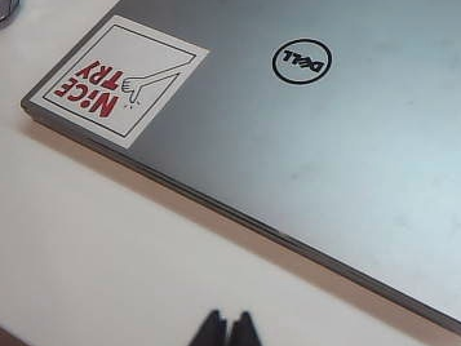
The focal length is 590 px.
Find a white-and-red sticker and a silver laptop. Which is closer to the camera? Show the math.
White-and-red sticker: at (111, 89), depth: about 40.2 cm
Silver laptop: at (363, 109), depth: about 36.5 cm
Depths: 36.5 < 40.2
Answer: silver laptop
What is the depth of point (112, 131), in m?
0.38
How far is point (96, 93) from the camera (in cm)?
40.2
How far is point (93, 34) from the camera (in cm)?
43.8
